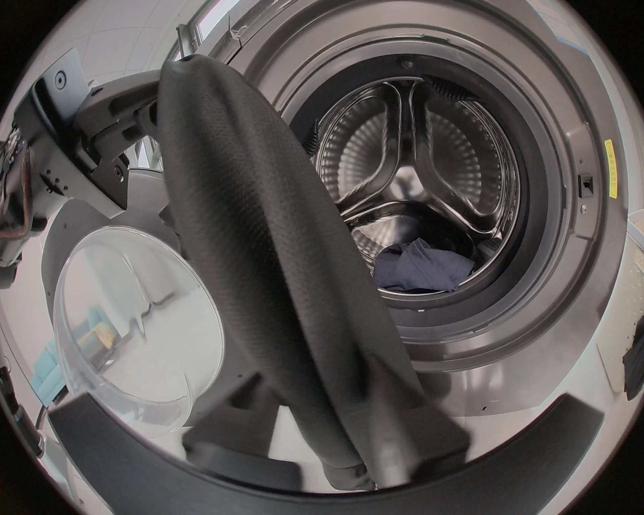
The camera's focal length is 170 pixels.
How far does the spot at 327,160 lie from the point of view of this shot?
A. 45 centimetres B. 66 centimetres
A
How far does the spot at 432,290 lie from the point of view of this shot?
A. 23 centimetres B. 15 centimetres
A
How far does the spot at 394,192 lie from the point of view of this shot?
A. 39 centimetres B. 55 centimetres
A
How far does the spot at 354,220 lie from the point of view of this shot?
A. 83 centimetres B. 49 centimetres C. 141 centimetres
B
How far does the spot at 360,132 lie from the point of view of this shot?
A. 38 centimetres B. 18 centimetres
A
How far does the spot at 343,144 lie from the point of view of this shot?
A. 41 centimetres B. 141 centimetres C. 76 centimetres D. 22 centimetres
A
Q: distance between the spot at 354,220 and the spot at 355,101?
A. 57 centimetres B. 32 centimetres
B
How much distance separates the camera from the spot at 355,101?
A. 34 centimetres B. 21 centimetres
A
